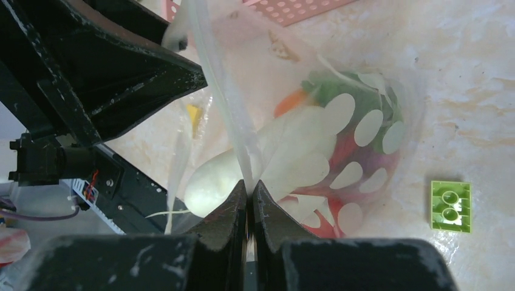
Prompt: I'm curious how long the green block @ (451, 199) is. A rough figure will do.
Response: 2 inches

